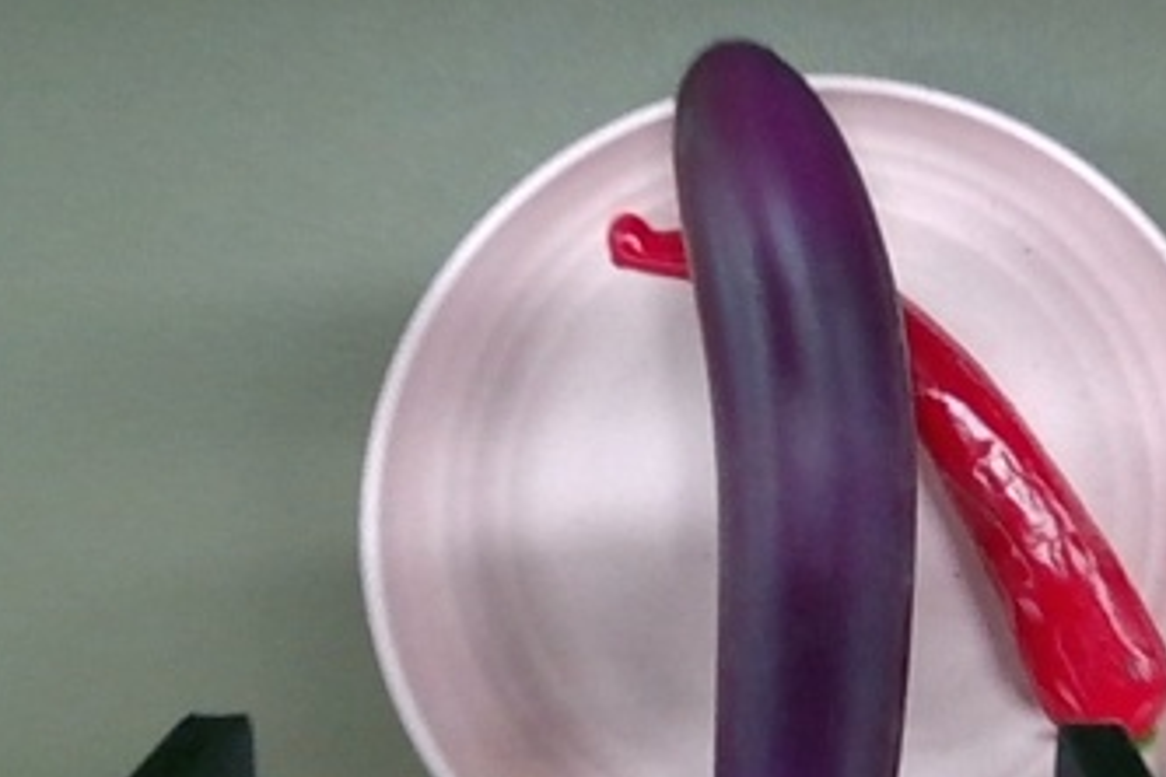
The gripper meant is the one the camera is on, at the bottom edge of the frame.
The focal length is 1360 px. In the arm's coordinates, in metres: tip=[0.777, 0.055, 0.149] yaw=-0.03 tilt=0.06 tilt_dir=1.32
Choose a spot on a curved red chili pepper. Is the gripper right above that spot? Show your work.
Curved red chili pepper: pixel (1097, 659)
Spot straight below the gripper: (695, 484)
Offset right in the image ≈ 0.085 m
Offset up in the image ≈ -0.033 m
Image right, in the arm's axes = (cos(yaw), sin(yaw)) = (cos(-0.03), sin(-0.03)) = (1.000, -0.030)
Image up, in the arm's axes = (-sin(yaw), cos(yaw)) = (0.030, 1.000)
Move = offset right × image right + offset up × image up = 0.085 × (1.000, -0.030) + (-0.033) × (0.030, 1.000) = (0.084, -0.036) m
New position = tip + move = (0.777, 0.055) + (0.084, -0.036) = (0.861, 0.019) m
Distance to move = √(0.084² + (-0.036)²) = 0.091 m
Lined up (within 0.02 m)? 0.091 ≥ 0.02, so no
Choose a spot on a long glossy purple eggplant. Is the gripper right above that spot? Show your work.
Long glossy purple eggplant: pixel (786, 239)
Spot straight below the gripper: (695, 484)
Offset right in the image ≈ 0.019 m
Offset up in the image ≈ 0.059 m
Image right, in the arm's axes = (cos(yaw), sin(yaw)) = (cos(-0.03), sin(-0.03)) = (1.000, -0.030)
Image up, in the arm's axes = (-sin(yaw), cos(yaw)) = (0.030, 1.000)
Move = offset right × image right + offset up × image up = 0.019 × (1.000, -0.030) + 0.059 × (0.030, 1.000) = (0.021, 0.058) m
New position = tip + move = (0.777, 0.055) + (0.021, 0.058) = (0.798, 0.113) m
Distance to move = √(0.021² + 0.058²) = 0.062 m
Lined up (within 0.02 m)? 0.062 ≥ 0.02, so no
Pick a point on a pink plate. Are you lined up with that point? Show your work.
Pink plate: pixel (537, 481)
Spot straight below the gripper: (695, 484)
Offset right in the image ≈ -0.036 m
Offset up in the image ≈ 0.002 m
Image right, in the arm's axes = (cos(yaw), sin(yaw)) = (cos(-0.03), sin(-0.03)) = (1.000, -0.030)
Image up, in the arm's axes = (-sin(yaw), cos(yaw)) = (0.030, 1.000)
Move = offset right × image right + offset up × image up = -0.036 × (1.000, -0.030) + 0.002 × (0.030, 1.000) = (-0.036, 0.003) m
New position = tip + move = (0.777, 0.055) + (-0.036, 0.003) = (0.741, 0.058) m
Distance to move = √((-0.036)² + 0.003²) = 0.036 m
Lined up (within 0.02 m)? 0.036 ≥ 0.02, so no
